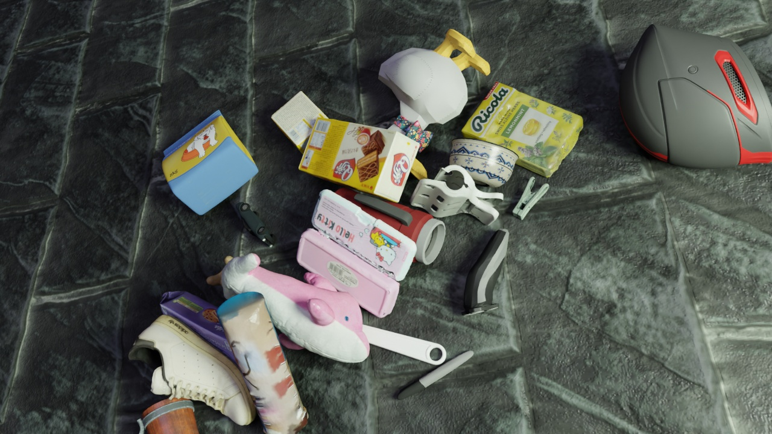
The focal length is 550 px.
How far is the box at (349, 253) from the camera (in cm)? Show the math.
Opposite edges: (302, 234), (397, 294)
True size ~ 18.8 cm
Size in pixels = sqrt((397 - 302)**2 + (294 - 234)**2) = 112 px
Depth = focal length * true size / size in pixels = 550 * 18.8 / 112 = 92.3 cm
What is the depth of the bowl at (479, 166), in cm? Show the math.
Opposite edges: (450, 149), (512, 172)
True size ~ 11.1 cm
Size in pixels = sqrt((512 - 450)**2 + (172 - 149)**2) = 66 px
Depth = focal length * true size / size in pixels = 550 * 11.1 / 66 = 92.5 cm
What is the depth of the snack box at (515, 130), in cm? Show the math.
Opposite edges: (476, 107), (571, 151)
True size ~ 18.3 cm
Size in pixels = sqrt((571 - 476)**2 + (151 - 107)**2) = 105 px
Depth = focal length * true size / size in pixels = 550 * 18.3 / 105 = 95.9 cm
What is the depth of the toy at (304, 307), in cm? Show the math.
Opposite edges: (221, 284), (365, 333)
True size ~ 24.4 cm
Size in pixels = sqrt((365 - 221)**2 + (333 - 284)**2) = 152 px
Depth = focal length * true size / size in pixels = 550 * 24.4 / 152 = 88.3 cm
